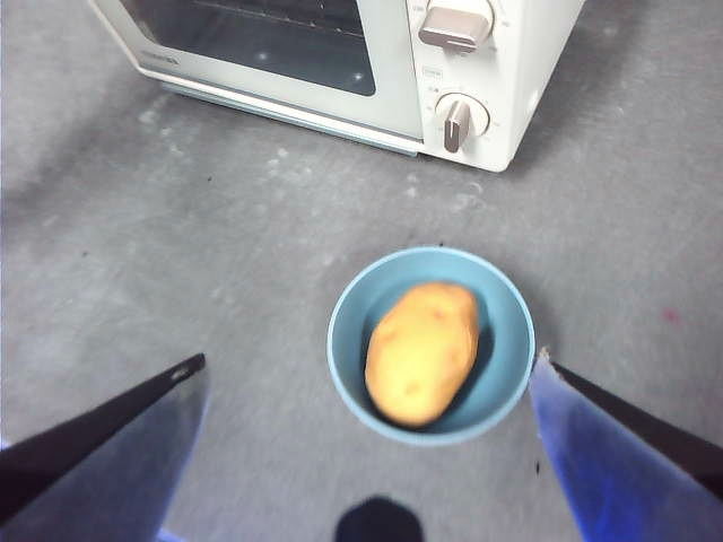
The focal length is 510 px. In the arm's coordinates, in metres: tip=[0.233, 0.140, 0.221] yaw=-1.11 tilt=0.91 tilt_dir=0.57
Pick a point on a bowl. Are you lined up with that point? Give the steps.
Bowl: pixel (508, 357)
Spot straight below the gripper: (412, 484)
Gap right in the picture ≈ 0.062 m
Gap up in the picture ≈ 0.067 m
Picture right, in the arm's axes = (cos(yaw), sin(yaw)) = (cos(-1.11), sin(-1.11)) = (0.445, -0.896)
Picture up, in the arm's axes = (-sin(yaw), cos(yaw)) = (0.896, 0.445)
Move = gap right · picture right + gap up · picture up = 0.062 · (0.445, -0.896) + 0.067 · (0.896, 0.445) = (0.088, -0.026) m
New position = tip + move = (0.233, 0.140) + (0.088, -0.026) = (0.321, 0.114) m
Distance to move = √(0.088² + (-0.026)²) = 0.092 m
Lined up (within 0.02 m)? 0.092 ≥ 0.02, so no
